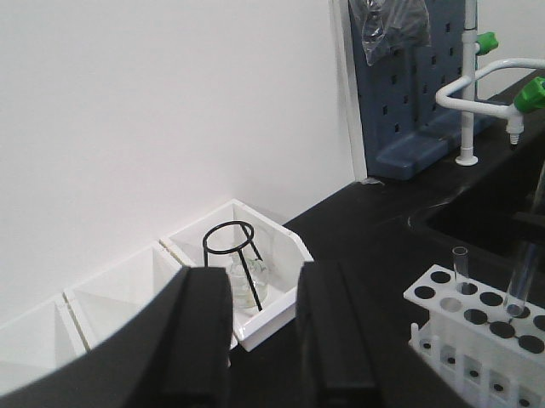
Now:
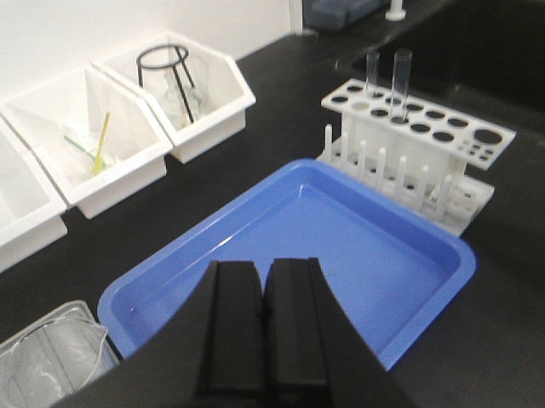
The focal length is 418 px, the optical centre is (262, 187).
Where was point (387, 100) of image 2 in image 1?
[483, 296]
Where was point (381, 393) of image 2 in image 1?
on the gripper
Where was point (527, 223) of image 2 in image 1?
out of view
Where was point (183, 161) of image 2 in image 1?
[248, 349]
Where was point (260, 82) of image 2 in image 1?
[327, 242]
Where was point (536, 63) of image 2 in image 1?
out of view
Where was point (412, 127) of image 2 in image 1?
[521, 340]
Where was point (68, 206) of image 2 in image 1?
out of view
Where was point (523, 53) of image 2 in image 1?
out of view
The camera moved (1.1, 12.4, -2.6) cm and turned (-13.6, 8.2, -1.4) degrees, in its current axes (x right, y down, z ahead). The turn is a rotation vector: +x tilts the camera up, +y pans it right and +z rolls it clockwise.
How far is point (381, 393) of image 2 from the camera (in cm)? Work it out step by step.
In image 1: it moves with the camera, so can't triangulate
Depth by eye ≈ 7.0 cm
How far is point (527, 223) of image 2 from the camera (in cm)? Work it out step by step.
In image 1: out of view, so can't triangulate
Depth by eye ≈ 49.9 cm
